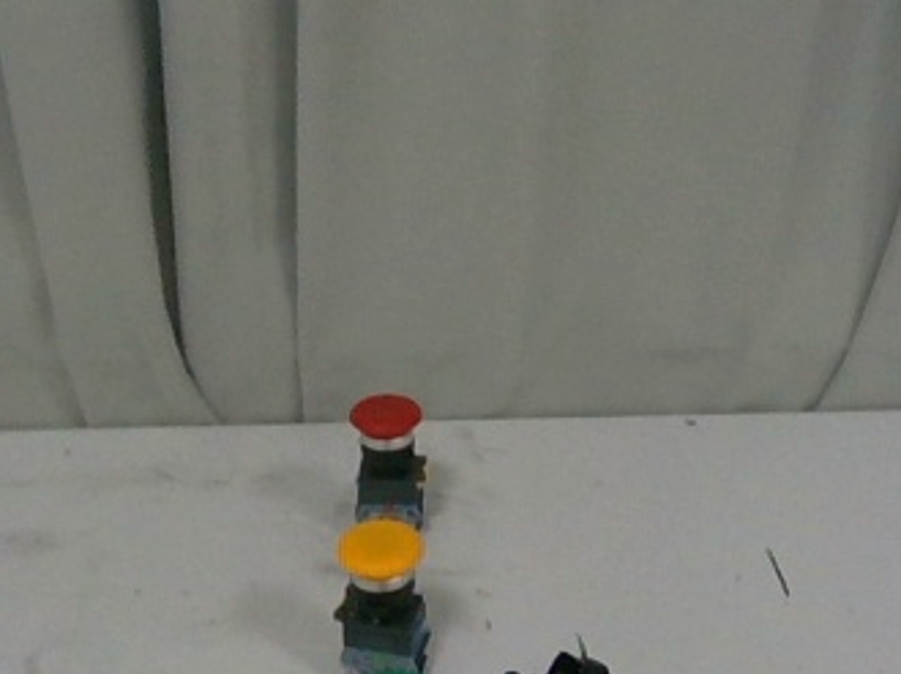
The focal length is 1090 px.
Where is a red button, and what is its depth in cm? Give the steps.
Location: (383, 416)
Endpoints: (350, 417), (421, 417)
Size in the image = 421 - 350 = 71 px
True size ≈ 3.7 cm
Distance = focal length · true size / size in the image = 1090 · 3.7 / 71 = 56.8 cm
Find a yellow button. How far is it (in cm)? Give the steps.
Location: (383, 547)
Endpoints: (339, 549), (421, 549)
Size in the image = 421 - 339 = 82 px
True size ≈ 3.6 cm
Distance = focal length · true size / size in the image = 1090 · 3.6 / 82 = 47.9 cm
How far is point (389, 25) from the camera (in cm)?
54.5
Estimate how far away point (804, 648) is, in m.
0.527
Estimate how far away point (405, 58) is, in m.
0.556
